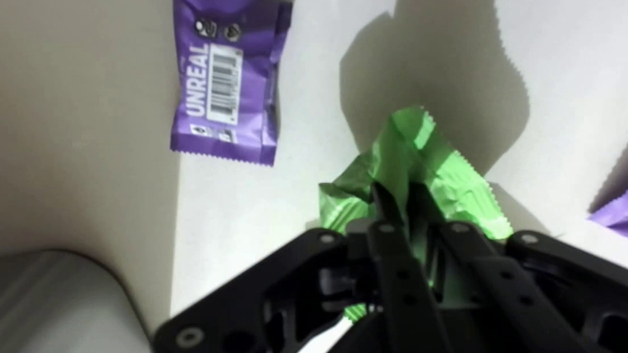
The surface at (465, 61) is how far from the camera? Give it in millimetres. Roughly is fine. Roughly 180 millimeters.
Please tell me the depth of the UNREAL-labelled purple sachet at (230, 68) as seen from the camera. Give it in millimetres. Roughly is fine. Roughly 172 millimeters.
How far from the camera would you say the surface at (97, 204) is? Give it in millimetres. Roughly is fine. Roughly 217 millimeters.
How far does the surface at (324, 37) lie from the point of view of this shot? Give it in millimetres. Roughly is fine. Roughly 178 millimeters.
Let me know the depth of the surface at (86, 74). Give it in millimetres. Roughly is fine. Roughly 189 millimeters.
